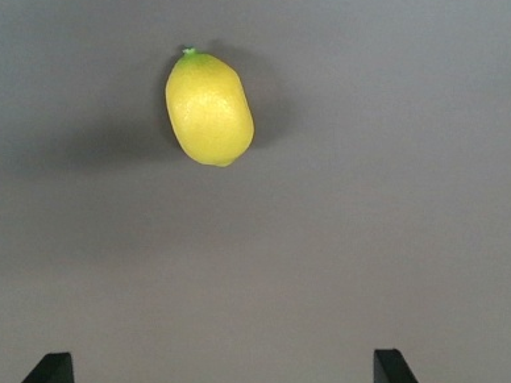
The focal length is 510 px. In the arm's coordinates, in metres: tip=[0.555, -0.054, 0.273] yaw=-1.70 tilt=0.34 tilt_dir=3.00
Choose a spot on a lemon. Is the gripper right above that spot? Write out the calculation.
Lemon: at (210, 113)
Where the gripper would land: (240, 115)
Gap right in the image ≈ -0.022 m
Gap up in the image ≈ 0.003 m
Image right, in the arm's axes = (cos(yaw), sin(yaw)) = (cos(-1.70), sin(-1.70)) = (-0.129, -0.992)
Image up, in the arm's axes = (-sin(yaw), cos(yaw)) = (0.992, -0.129)
Move = gap right * image right + gap up * image up = -0.022 * (-0.129, -0.992) + 0.003 * (0.992, -0.129) = (0.006, 0.021) m
Target = tip + move = (0.555, -0.054) + (0.006, 0.021) = (0.561, -0.033) m
Length of the move = sqrt(0.006^2 + 0.021^2) = 0.022 m
Lined up (within 0.02 m)? 0.022 >= 0.02, so no
